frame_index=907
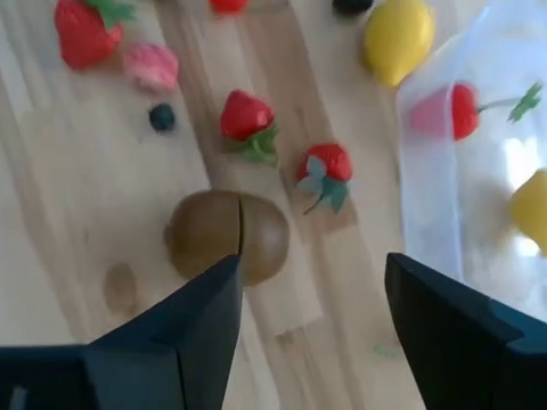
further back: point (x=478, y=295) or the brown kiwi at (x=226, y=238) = the brown kiwi at (x=226, y=238)
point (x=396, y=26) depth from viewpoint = 22.4 centimeters
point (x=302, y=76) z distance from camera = 24.3 centimeters
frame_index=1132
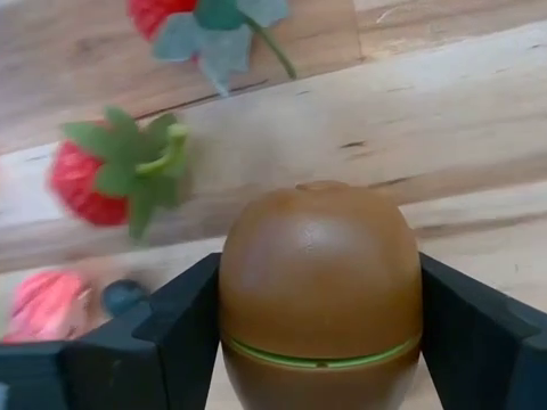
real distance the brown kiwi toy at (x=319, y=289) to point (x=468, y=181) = 6.7 centimeters
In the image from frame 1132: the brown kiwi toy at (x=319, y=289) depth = 7.8 centimeters
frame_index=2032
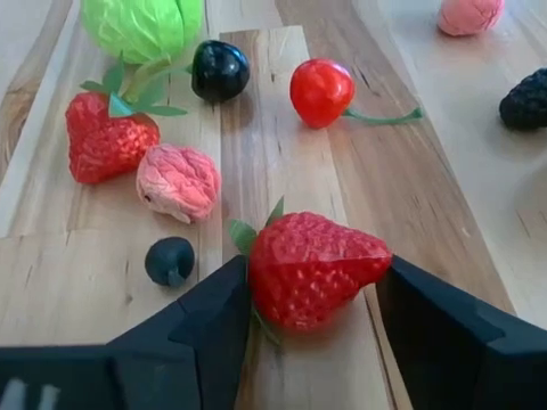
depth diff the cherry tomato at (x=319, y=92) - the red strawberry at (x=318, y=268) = 4.6 centimeters
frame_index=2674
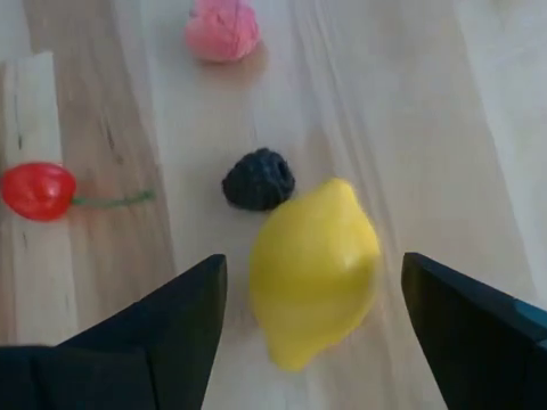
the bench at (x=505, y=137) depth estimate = 14.1 centimeters
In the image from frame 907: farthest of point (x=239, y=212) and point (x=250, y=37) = point (x=250, y=37)
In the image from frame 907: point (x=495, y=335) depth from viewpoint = 6.1 centimeters
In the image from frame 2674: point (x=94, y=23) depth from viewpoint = 16.9 centimeters
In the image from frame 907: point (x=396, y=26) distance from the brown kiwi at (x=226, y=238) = 16.5 centimeters
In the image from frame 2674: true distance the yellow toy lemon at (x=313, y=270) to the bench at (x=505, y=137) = 9.8 centimeters
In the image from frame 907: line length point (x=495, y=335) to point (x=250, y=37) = 22.2 centimeters
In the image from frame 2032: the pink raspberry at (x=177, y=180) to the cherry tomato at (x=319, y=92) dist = 6.3 centimeters
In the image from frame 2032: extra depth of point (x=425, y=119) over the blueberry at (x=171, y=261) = 4.0 centimeters
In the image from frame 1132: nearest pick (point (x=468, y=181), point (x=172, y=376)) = point (x=172, y=376)
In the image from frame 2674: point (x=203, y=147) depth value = 15.4 centimeters
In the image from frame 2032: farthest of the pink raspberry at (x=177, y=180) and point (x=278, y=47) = point (x=278, y=47)
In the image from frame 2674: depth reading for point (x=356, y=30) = 15.4 centimeters
